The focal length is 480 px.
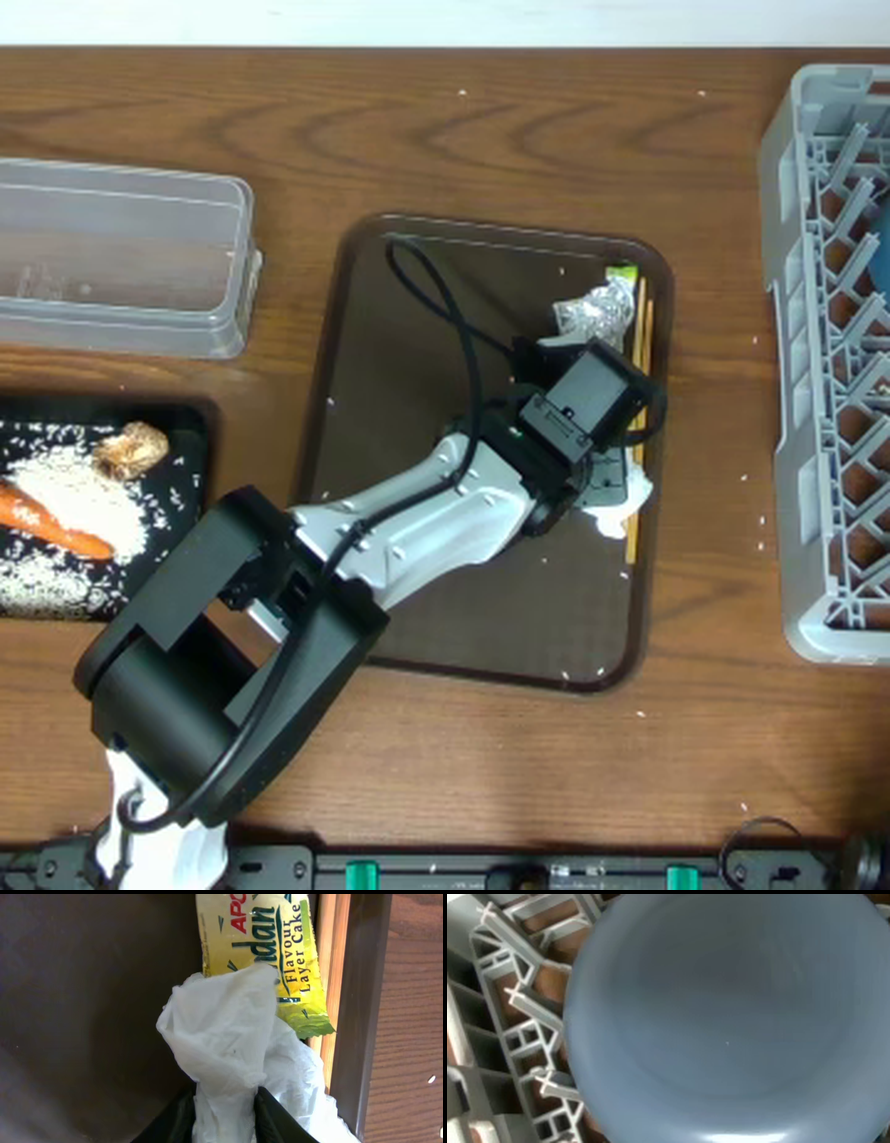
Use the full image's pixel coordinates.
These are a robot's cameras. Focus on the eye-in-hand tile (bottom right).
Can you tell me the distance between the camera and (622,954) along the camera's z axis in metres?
0.247

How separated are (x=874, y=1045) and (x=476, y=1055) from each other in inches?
9.04

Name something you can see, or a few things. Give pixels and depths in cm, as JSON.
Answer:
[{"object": "rack", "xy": [447, 1079], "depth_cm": 25.7}, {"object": "blue dish", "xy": [739, 1020], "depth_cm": 22.6}]

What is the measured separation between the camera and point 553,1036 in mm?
333

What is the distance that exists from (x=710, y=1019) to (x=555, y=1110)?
6.11 inches

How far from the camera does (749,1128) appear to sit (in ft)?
0.703

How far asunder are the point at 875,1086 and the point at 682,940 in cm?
11.6

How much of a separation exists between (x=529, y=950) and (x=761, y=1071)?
0.626 ft

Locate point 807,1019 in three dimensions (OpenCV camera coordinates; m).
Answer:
(0.064, 0.001, 0.222)

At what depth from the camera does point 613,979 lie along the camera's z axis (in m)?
0.244

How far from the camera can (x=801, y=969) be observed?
229 mm

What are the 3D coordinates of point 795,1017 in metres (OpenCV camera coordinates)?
(0.059, 0.000, 0.223)

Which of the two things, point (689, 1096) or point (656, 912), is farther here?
point (656, 912)

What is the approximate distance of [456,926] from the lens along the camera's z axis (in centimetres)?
33.8

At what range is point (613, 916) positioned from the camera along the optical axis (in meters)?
0.260

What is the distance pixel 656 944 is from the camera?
24.6 centimetres

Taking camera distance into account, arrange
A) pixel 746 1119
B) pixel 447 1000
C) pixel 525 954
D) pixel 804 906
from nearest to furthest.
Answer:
pixel 746 1119 < pixel 804 906 < pixel 447 1000 < pixel 525 954

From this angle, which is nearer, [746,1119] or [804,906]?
[746,1119]
